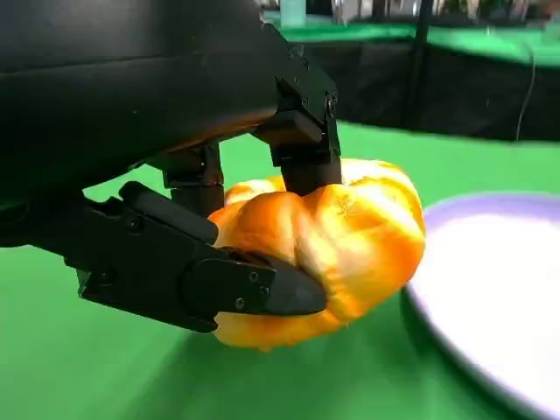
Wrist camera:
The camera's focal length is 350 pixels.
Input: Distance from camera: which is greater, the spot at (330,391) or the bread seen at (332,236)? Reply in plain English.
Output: the spot at (330,391)
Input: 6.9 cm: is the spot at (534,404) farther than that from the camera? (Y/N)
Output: Y.
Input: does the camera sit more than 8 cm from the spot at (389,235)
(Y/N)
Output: Y.
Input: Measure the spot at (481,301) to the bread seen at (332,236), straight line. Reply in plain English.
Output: About 12.7 cm, straight-line.
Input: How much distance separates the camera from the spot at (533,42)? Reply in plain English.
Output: That's 78.1 cm.
